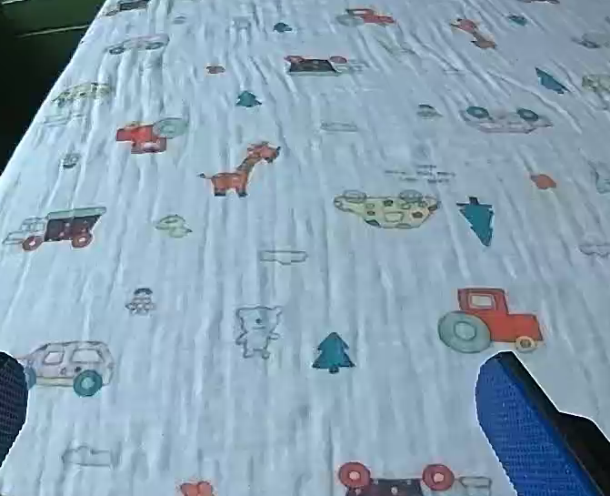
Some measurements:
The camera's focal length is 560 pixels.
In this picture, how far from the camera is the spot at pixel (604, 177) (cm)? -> approx. 28.5 cm
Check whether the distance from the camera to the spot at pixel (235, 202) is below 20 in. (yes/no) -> yes
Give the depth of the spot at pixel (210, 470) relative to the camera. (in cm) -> approx. 19.6 cm
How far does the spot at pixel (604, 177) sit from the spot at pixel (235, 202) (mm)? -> approx. 207 mm
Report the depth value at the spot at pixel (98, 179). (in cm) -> approx. 30.5 cm
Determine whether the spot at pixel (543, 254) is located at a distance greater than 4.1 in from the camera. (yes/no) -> yes
